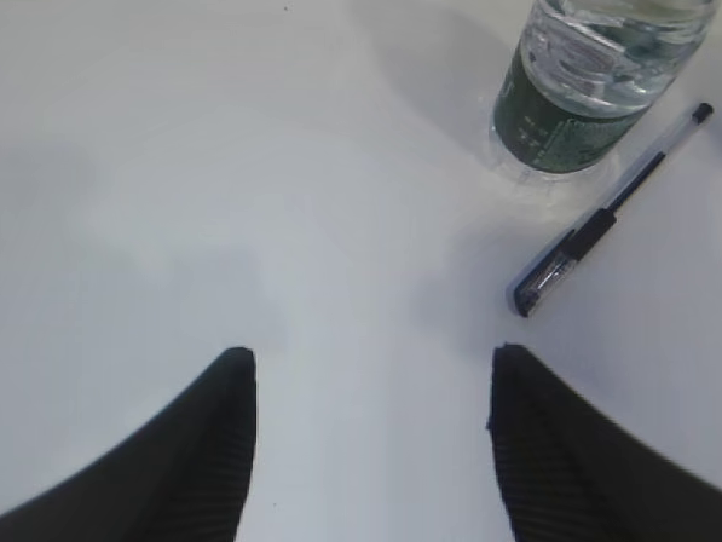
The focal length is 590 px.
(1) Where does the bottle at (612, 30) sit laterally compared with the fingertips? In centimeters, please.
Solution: Best guess: 8 centimeters right.
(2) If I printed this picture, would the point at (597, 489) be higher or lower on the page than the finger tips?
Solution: In the picture, the point at (597, 489) appears lower than the finger tips.
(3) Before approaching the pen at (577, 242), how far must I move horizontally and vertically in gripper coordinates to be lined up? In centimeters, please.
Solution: The gripper should go 10 centimeters right and 4 centimeters down.
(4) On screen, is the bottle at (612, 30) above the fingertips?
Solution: Yes.
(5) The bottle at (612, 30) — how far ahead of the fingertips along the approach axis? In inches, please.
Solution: About 4 inches along the axis.
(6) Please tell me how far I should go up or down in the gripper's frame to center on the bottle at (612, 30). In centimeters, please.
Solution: You'd move 6 centimeters up.
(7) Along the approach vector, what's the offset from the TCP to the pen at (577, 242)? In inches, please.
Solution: Estimated 7 inches.
